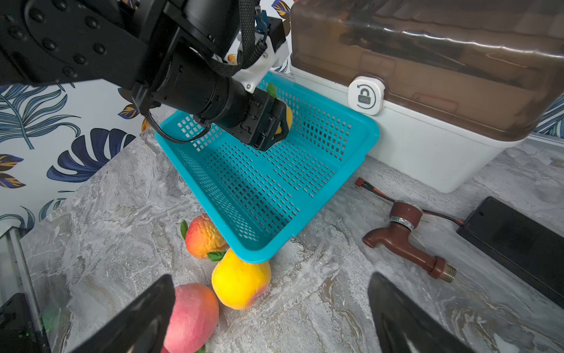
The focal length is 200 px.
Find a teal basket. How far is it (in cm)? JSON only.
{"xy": [261, 194], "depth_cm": 39.4}
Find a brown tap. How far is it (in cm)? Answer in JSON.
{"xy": [406, 214], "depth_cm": 28.2}
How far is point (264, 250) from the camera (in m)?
0.231
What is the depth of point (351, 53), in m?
0.274
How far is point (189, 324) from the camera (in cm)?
24.0
